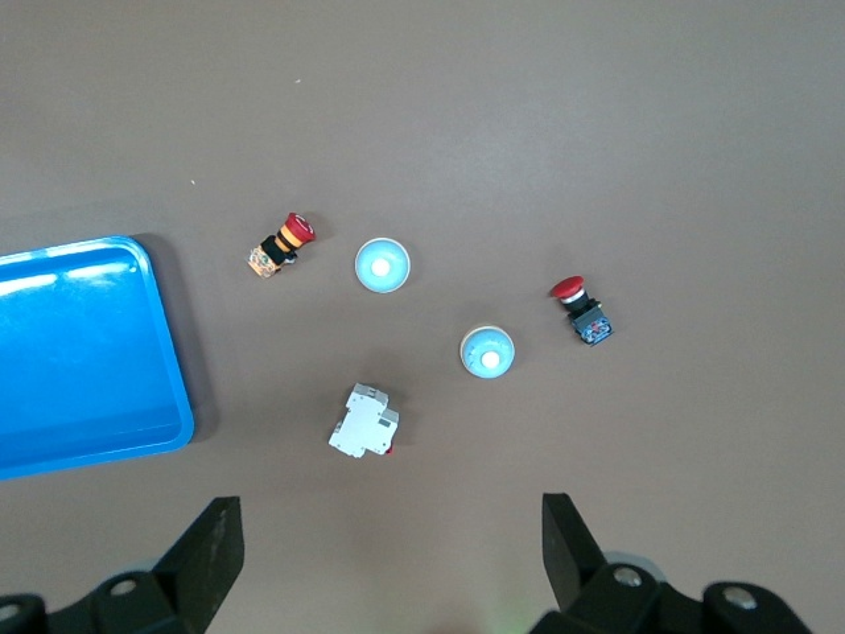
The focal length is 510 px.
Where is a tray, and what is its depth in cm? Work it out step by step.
Position in the image: (93, 386)
Opposite edges: (61, 246), (99, 462)
Apparent size = √((99 − 61)² + (462 − 246)²) = 219 px
Physical size ≈ 26.0 cm
Distance from the camera = focal length × physical size / apparent size = 510 × 26.0 / 219 = 60.5 cm
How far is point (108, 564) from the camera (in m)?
0.680
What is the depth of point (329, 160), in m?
0.581
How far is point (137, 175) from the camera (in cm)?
58.6
